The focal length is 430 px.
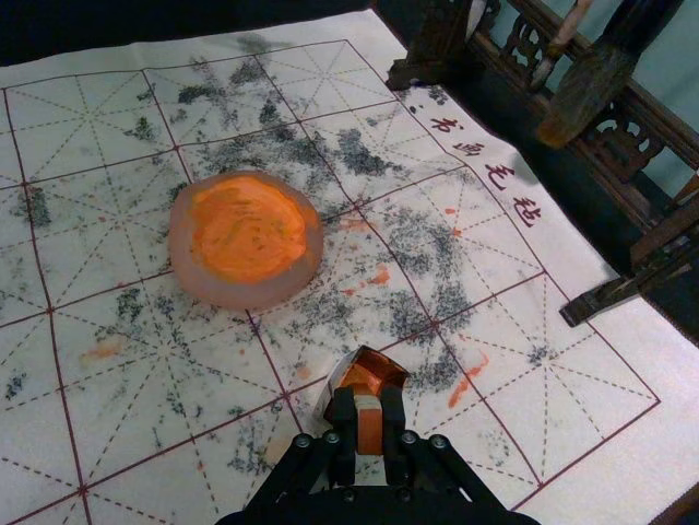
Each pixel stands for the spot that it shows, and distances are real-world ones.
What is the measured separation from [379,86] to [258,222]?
0.198 metres

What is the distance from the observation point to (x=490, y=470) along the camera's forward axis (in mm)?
220

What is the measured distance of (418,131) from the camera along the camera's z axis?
14.21 inches

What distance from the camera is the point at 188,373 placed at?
226 mm

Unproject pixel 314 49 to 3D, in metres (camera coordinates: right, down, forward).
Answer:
(-0.031, -0.202, 0.407)

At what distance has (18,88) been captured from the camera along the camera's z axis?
0.323m

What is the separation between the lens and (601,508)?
0.216 m

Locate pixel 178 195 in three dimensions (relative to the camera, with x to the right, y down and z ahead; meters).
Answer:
(-0.114, -0.046, 0.291)

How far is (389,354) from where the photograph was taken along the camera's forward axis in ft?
0.811

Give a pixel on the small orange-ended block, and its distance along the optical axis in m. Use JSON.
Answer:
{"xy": [370, 430], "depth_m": 0.146}

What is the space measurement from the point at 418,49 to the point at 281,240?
224 millimetres

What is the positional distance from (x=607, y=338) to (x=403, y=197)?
162mm

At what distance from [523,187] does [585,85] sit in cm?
9.5

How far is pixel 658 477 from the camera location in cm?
22.7

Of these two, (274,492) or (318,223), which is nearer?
(274,492)

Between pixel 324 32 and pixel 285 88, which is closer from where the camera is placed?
pixel 285 88

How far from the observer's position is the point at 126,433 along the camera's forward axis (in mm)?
206

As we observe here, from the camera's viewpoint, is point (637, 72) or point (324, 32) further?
point (324, 32)
